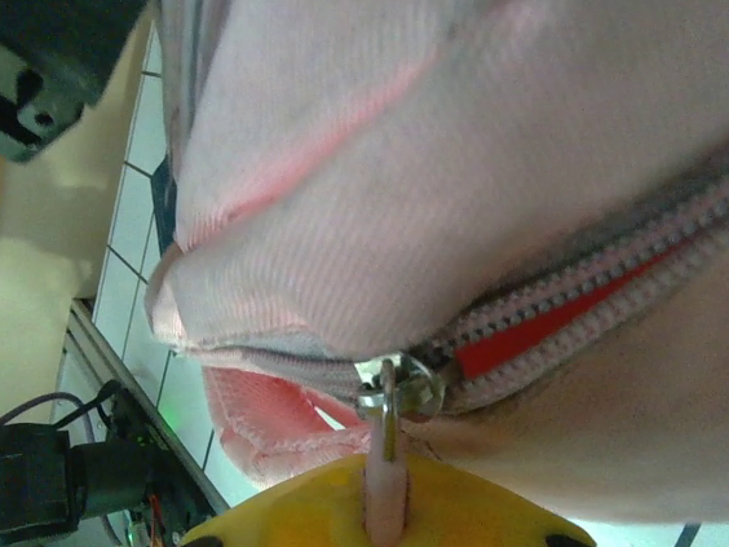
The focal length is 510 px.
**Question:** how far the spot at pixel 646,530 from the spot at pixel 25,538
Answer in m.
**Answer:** 0.402

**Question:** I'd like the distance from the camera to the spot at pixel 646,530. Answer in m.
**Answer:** 0.184

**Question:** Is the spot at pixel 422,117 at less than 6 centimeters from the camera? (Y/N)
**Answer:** N

